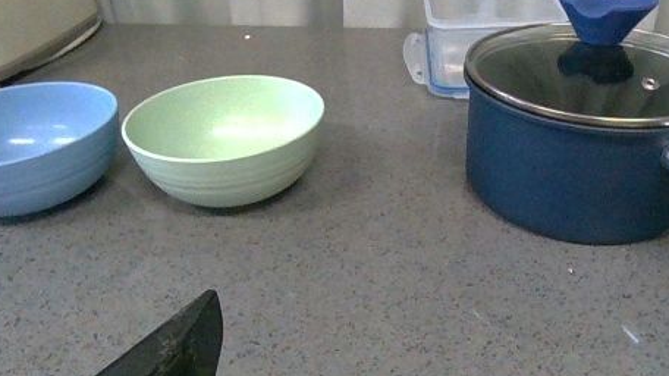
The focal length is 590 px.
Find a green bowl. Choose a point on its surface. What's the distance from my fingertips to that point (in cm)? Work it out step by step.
Where the fingertips would meet: pixel (448, 307), depth ≈ 10.0 cm
Green bowl: pixel (228, 140), depth ≈ 45.4 cm
Forward = object depth - fingertip depth = 45.4 - 10.0 = 35.4 cm
Right of the fingertips ≈ -14.4 cm
Down from the fingertips ≈ -5.0 cm
Total distance = √(forward² + right² + down²) = √(35.4² + (-14.4)² + (-5.0)²) = 38.5 cm
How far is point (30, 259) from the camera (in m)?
0.35
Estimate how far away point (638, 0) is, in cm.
35.2
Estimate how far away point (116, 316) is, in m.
0.31
